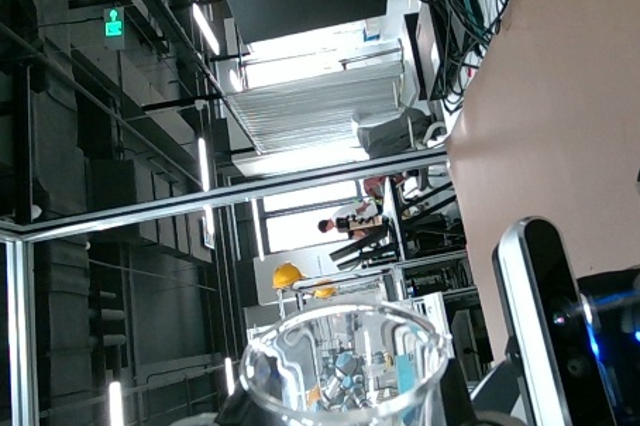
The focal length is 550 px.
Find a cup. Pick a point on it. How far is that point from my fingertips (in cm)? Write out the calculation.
Where the fingertips would meet: pixel (356, 381), depth ≈ 16.4 cm
Cup: pixel (343, 374), depth ≈ 16.3 cm
Ahead = object depth - fingertip depth = 16.3 - 16.4 = -0.1 cm
Right of the fingertips ≈ -0.4 cm
Down from the fingertips ≈ -0.2 cm
Distance = √(ahead² + right² + down²) = √((-0.1)² + (-0.4)² + (-0.2)²) = 0.5 cm
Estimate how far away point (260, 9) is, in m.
1.065
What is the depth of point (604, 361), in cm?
22.8
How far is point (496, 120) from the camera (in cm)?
98.1
